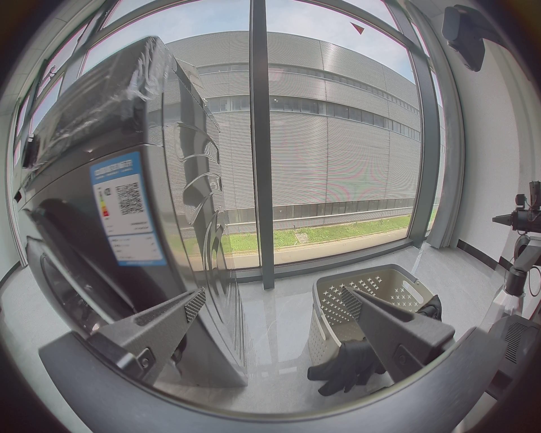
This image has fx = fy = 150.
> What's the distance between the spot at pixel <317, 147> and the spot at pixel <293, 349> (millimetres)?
Approx. 975 mm.
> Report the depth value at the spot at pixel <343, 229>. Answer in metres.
Approx. 0.95 m.
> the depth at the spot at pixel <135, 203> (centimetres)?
Approx. 10 cm.
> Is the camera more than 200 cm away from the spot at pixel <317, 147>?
No.
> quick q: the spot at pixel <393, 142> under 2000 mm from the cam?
Yes.
